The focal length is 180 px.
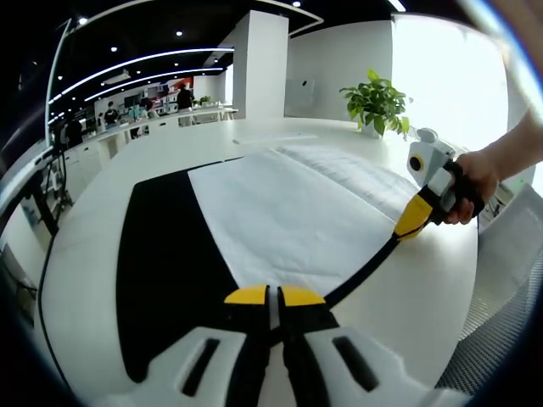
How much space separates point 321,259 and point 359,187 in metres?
0.15

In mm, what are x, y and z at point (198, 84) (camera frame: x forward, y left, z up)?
(5173, 2855, 4500)

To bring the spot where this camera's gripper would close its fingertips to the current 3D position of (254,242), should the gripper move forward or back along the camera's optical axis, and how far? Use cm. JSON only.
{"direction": "forward", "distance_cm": 4.7}

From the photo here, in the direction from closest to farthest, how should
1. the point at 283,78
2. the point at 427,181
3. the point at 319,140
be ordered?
1. the point at 427,181
2. the point at 319,140
3. the point at 283,78

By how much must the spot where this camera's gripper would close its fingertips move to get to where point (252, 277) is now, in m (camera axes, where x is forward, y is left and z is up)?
(0.015, 0.020, 0.001)

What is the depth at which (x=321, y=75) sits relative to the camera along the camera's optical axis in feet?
8.22

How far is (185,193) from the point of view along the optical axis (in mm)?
237

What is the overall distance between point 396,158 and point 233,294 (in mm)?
597

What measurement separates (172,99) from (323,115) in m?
3.92

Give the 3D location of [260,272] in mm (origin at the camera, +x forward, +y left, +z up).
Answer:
(135, 11, -55)

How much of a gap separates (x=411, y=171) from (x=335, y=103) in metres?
2.95

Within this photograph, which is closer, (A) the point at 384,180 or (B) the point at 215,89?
(A) the point at 384,180

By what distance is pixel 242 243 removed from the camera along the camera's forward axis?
0.530 feet

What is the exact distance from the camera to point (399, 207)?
0.676 feet

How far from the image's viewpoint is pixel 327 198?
0.22 meters

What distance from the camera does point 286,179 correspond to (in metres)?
0.27

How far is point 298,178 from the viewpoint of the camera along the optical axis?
26.6 cm

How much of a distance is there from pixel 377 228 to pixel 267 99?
304.4 centimetres

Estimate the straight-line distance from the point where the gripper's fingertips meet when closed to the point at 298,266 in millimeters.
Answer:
31

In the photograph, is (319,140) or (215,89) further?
(215,89)

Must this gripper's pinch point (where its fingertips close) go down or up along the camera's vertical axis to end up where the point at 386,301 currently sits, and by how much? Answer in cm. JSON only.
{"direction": "down", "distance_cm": 2.1}

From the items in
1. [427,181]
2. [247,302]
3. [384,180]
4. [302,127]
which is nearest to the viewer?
[247,302]

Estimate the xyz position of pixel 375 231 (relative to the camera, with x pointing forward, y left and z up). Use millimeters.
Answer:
(172, -111, -30)

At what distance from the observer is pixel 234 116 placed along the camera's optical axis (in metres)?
2.88

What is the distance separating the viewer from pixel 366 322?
0.10 metres

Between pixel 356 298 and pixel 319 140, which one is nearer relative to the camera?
pixel 356 298

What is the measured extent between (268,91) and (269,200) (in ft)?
9.83
